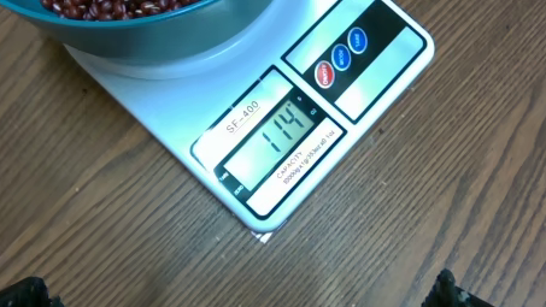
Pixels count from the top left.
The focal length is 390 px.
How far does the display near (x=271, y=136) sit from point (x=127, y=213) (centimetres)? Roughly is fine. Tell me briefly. The distance of point (x=127, y=213) from the display near (x=271, y=136) is about 9 cm.
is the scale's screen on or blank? The screen is on and showing digits.
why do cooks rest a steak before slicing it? so it keeps more of its juices
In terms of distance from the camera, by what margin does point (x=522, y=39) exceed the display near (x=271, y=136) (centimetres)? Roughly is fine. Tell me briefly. Relative to the camera, point (x=522, y=39) is deeper than the display near (x=271, y=136) by 4 cm.
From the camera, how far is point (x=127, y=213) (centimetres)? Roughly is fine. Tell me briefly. The camera sees point (x=127, y=213) at a depth of 22 cm.
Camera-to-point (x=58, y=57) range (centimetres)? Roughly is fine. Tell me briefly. In this image, the depth of point (x=58, y=57) is roughly 24 cm.
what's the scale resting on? The scale is resting on a brown wood-grain surface.
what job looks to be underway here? It looks like small dark red-brown bean-like pieces are being weighed in a bowl.
